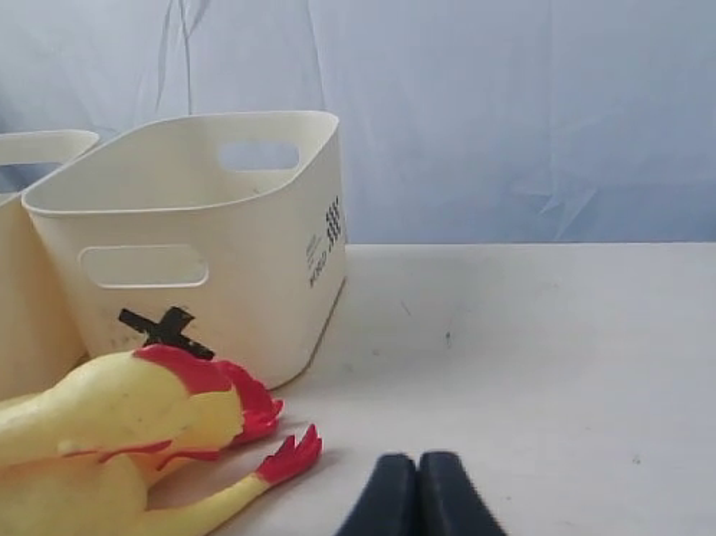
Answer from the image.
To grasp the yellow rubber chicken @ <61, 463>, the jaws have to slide left.
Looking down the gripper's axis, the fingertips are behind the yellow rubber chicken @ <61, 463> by 7 in.
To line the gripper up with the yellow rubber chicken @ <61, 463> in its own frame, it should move 6 in left and 4 in down.
